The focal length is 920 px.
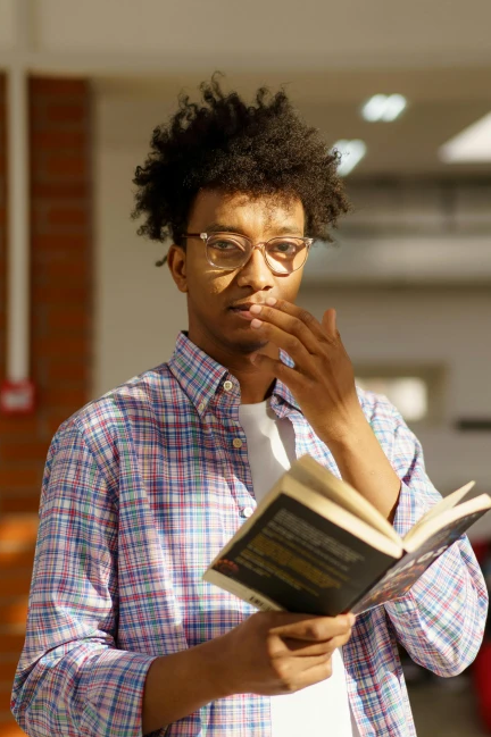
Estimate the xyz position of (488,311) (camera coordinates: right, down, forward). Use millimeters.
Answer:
(1909, -447, 7231)

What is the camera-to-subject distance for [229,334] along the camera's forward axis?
129 cm

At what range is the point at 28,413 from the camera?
2915mm

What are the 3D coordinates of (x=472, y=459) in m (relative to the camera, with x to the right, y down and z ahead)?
(1.78, 0.71, 7.20)

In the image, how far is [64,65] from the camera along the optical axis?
295 cm

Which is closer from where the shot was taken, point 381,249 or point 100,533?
point 100,533

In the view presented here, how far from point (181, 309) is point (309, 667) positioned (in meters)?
3.77

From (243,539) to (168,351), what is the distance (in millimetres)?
3707

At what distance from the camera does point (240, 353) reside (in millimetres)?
1313

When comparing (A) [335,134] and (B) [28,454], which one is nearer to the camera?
(B) [28,454]

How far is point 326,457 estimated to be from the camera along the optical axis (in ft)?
4.43

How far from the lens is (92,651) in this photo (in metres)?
1.13

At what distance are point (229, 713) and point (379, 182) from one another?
5.51 metres

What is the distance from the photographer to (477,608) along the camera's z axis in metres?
1.28

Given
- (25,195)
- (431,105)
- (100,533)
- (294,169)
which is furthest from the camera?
(431,105)

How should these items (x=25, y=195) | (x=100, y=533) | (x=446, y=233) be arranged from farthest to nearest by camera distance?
(x=446, y=233) → (x=25, y=195) → (x=100, y=533)

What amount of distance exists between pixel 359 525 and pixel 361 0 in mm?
2494

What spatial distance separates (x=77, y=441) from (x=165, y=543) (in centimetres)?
18

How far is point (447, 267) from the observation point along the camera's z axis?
252 inches

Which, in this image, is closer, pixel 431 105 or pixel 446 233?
pixel 431 105

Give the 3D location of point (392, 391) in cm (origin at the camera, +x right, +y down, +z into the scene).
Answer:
(119, 18, 743)

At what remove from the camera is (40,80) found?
3.00m

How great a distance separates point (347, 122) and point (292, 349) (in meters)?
3.79
